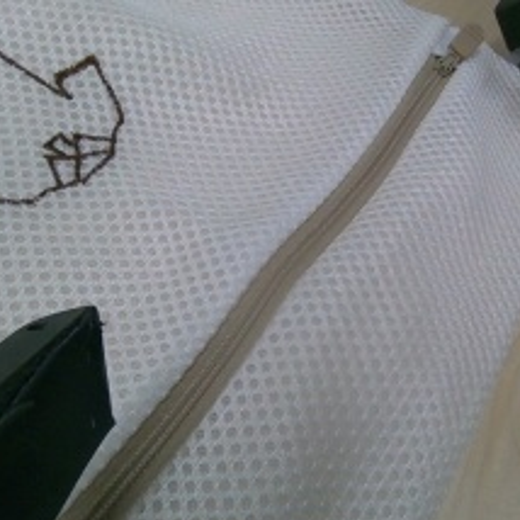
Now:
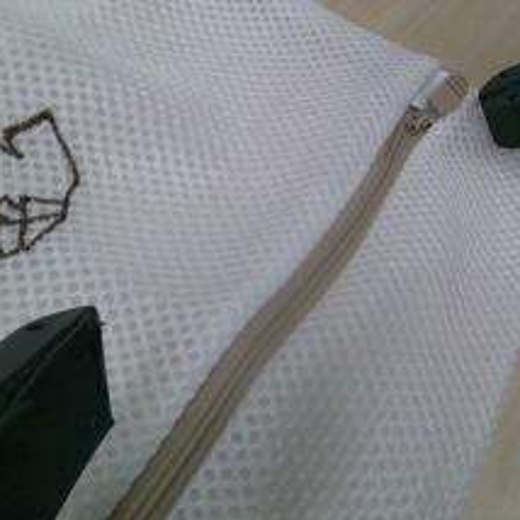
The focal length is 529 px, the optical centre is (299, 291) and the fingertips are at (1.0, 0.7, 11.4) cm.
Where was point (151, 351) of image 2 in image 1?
[197, 267]
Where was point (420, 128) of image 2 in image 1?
[448, 69]
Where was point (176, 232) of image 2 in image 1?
[213, 165]
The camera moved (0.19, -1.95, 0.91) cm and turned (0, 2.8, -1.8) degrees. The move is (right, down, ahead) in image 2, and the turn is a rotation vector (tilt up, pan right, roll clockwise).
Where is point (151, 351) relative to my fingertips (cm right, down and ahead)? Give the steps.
Match in image 1: (197, 267)
Lens distortion: small
Without the rotation = (197, 267) rotated by (0, -2.8, 1.8) degrees = (171, 263)
Parallax in y = 263 − 351 = -88 px
Pixels from centre = 263 − 291 = -28 px
Depth = (focal length × move down − pixels from centre × move ahead) ÷ parallax = (529 × (-1.95) − (-28) × 0.91) ÷ (-88) = (-1031.55 − (-25.48)) ÷ (-88) = -1006.07 ÷ (-88) = 11.4 cm
Right of the camera = (x − centre x) × depth ÷ focal length = (151 − 299) × 11.4 ÷ 529 = -3.2 cm
Down from the camera = (y − centre y) × depth ÷ focal length = (351 − 291) × 11.4 ÷ 529 = 1.3 cm
Offset = (right, down, depth) − fingertips = (-3.2, 1.3, 11.4) − (1.0, 0.7, 11.4) = (-4.2, 0.6, 0.0) cm
Is that point where the fingertips would close? maybe
